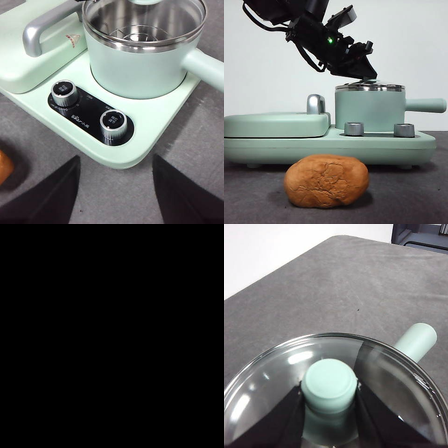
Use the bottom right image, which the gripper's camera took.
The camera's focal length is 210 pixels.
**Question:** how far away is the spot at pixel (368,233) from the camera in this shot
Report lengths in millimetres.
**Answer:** Roughly 1044 mm

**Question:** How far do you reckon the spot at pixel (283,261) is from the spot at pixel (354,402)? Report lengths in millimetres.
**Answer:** Roughly 595 mm

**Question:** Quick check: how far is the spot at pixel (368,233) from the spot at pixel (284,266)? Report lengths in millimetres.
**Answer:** Roughly 601 mm

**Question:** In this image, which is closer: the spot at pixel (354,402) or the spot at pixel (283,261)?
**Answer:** The spot at pixel (354,402)

